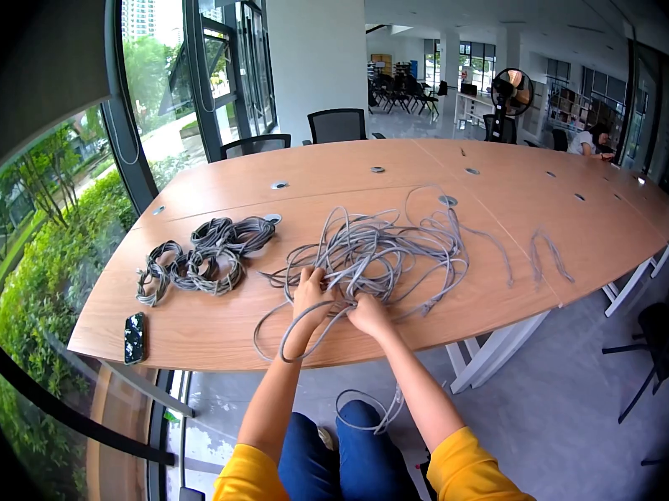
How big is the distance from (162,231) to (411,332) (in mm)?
950

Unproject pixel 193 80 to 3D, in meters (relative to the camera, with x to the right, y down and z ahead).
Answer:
(-1.354, -1.587, 1.754)

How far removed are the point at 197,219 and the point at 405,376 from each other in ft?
2.887

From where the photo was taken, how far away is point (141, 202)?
1.018 m

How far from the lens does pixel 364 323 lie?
1.287 feet

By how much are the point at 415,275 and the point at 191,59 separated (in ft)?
7.965

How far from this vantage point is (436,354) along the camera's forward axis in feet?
3.516

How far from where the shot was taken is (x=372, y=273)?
1.888 ft

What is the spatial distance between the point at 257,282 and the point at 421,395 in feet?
1.447

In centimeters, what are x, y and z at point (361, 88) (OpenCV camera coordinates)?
(21.5, -140.8, 191.4)

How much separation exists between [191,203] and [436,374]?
137.5 centimetres

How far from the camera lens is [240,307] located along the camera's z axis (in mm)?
534

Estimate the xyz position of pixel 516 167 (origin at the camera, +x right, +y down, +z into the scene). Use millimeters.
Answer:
(995, -464, 1107)

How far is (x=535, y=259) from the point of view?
0.552m

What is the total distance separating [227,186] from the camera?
1026mm

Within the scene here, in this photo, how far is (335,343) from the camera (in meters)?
0.462

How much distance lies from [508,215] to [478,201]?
4.84 inches

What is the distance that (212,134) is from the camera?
6.507 ft
